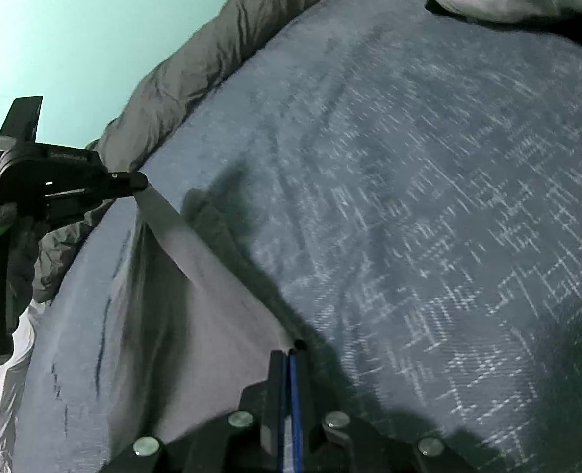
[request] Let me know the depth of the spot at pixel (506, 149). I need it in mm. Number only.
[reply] 124
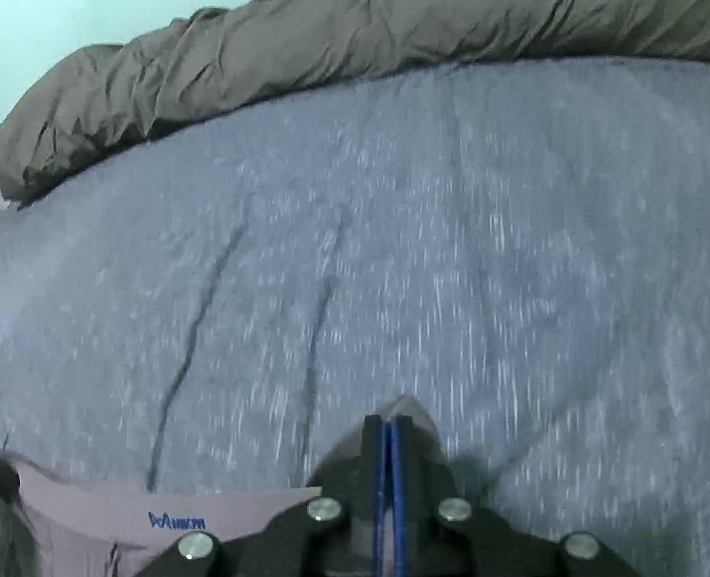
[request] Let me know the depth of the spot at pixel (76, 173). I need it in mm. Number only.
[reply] 780
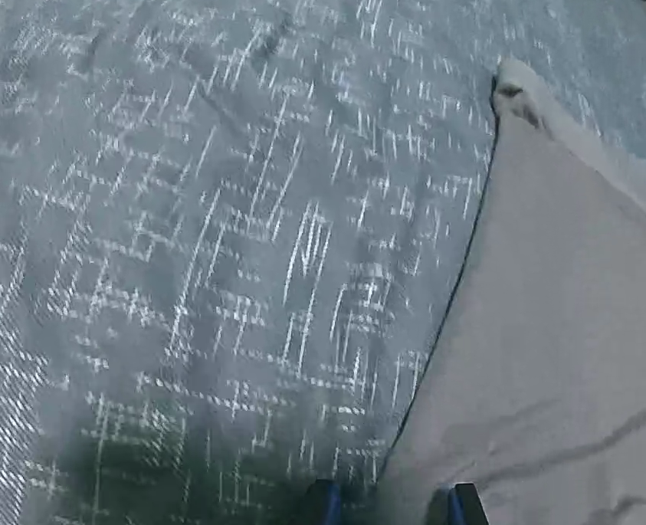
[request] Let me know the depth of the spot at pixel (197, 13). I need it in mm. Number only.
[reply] 187
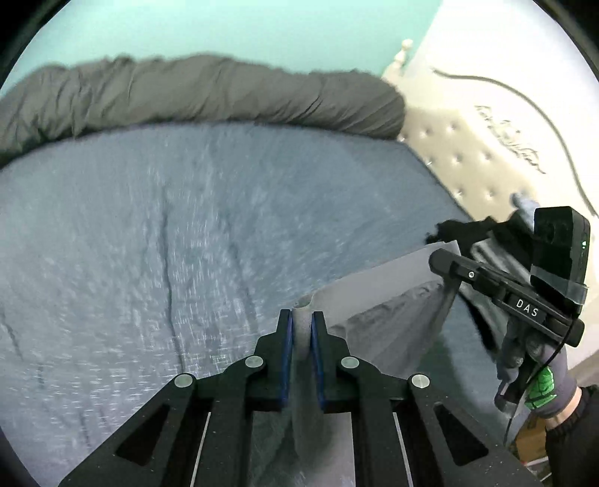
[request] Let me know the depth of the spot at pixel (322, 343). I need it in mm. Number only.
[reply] 83
